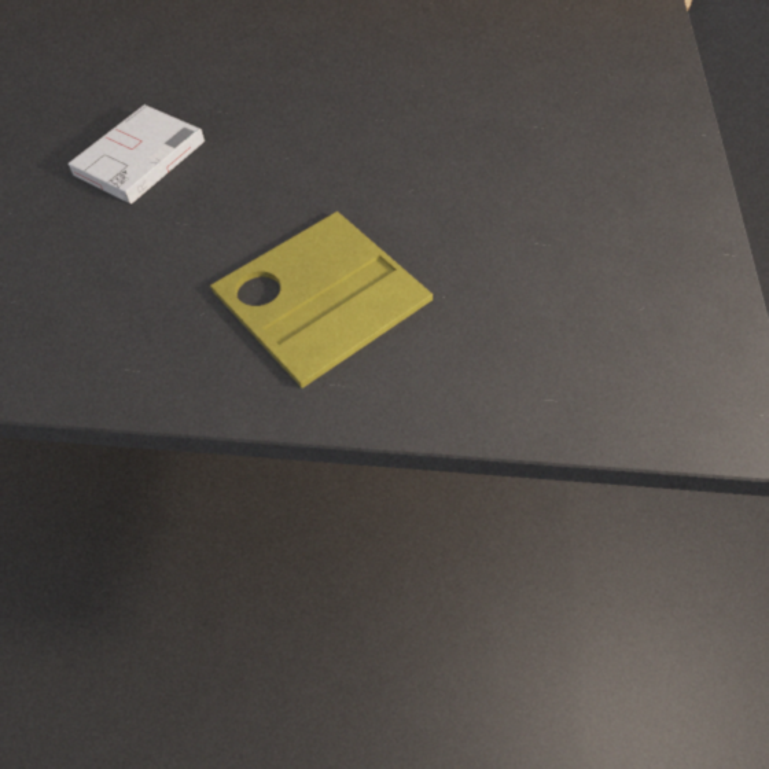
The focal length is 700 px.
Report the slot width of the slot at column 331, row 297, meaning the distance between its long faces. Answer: 1.0 inches
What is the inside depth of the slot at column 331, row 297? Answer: 0.2 inches
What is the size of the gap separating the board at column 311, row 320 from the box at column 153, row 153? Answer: 6.2 inches
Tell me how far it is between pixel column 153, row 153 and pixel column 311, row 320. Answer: 11.2 inches
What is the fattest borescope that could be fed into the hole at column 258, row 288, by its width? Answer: 1.7 inches
